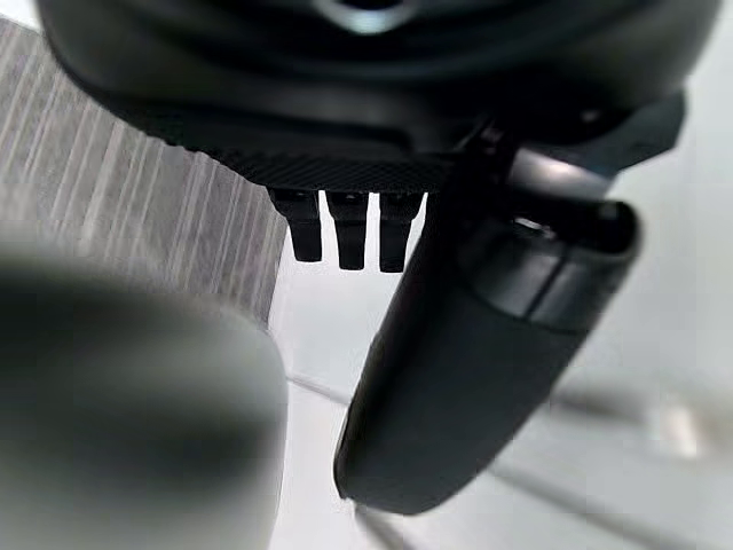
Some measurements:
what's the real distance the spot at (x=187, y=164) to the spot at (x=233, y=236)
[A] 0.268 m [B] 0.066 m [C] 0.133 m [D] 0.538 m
[C]
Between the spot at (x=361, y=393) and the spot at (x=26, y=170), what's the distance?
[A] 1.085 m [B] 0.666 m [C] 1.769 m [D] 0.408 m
[B]
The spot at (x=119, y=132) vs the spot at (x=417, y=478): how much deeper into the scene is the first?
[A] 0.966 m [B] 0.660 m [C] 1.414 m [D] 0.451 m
[D]
